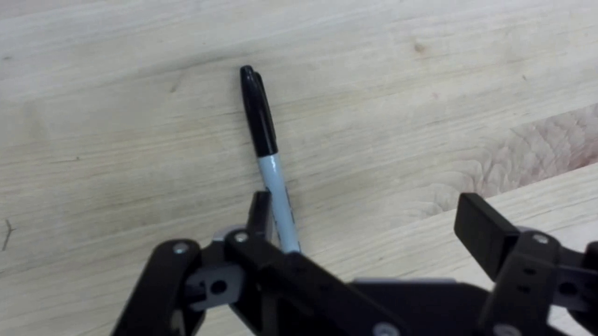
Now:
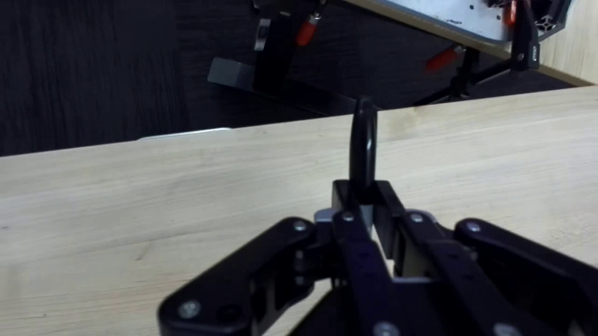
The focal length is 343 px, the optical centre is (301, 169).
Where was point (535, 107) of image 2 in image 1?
out of view
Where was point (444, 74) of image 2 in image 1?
out of view
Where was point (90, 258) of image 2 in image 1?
[116, 91]
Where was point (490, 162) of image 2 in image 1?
out of view
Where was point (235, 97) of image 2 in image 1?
out of view
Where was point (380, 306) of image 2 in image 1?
on the gripper
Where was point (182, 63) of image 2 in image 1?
out of view
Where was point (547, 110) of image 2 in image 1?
out of view
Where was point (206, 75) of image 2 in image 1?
out of view
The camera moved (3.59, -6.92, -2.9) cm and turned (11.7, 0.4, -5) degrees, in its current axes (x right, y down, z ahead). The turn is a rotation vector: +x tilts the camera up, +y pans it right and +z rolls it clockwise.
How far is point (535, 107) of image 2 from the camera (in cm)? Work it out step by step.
Match in image 1: out of view, so can't triangulate
Depth by eye ≈ 29.4 cm
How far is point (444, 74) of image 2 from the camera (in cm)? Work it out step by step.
Match in image 1: out of view, so can't triangulate
Depth by eye ≈ 121.7 cm
